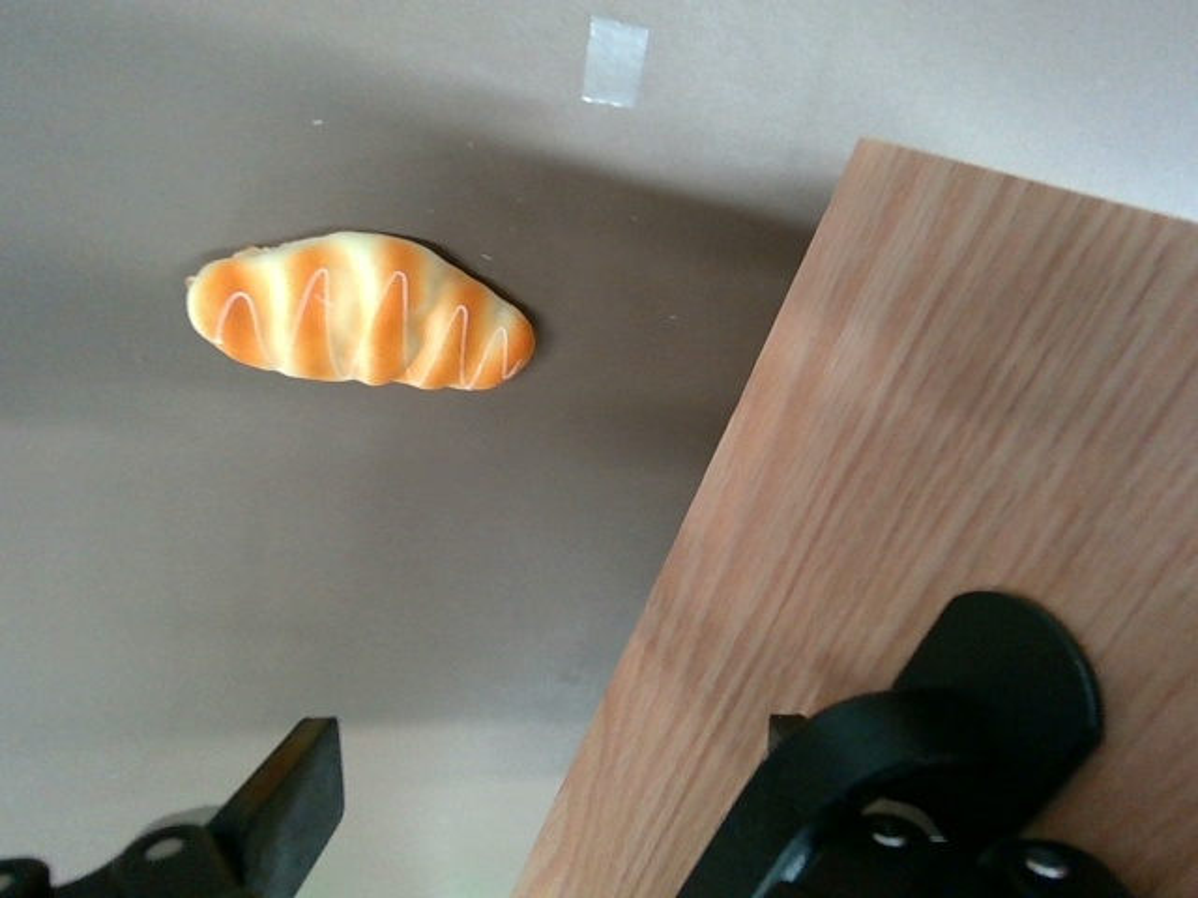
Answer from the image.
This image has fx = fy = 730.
13 centimeters: is the striped orange bread roll seen at [339, 307] wider than that? Return a boolean. false
